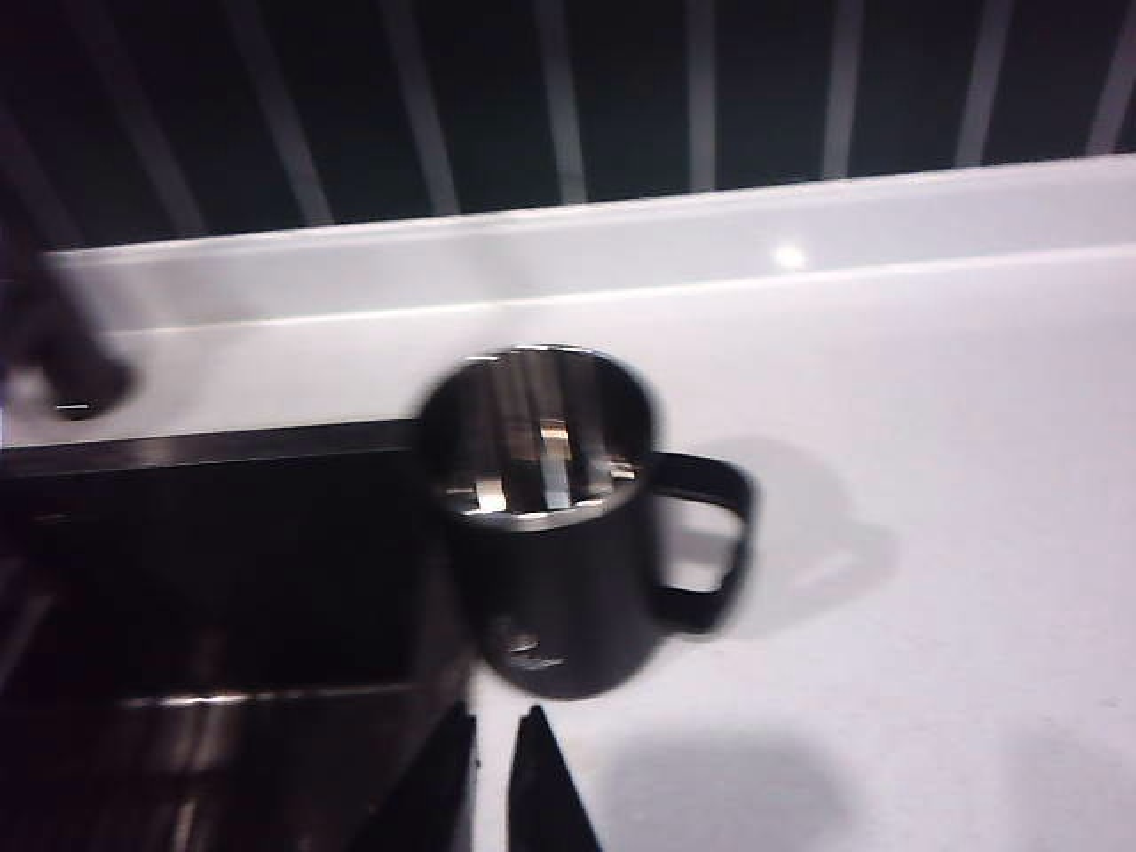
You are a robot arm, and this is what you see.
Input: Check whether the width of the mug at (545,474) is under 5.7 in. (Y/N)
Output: Y
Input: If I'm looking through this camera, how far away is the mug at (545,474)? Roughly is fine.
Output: The distance from the camera to the mug at (545,474) is 32 cm.
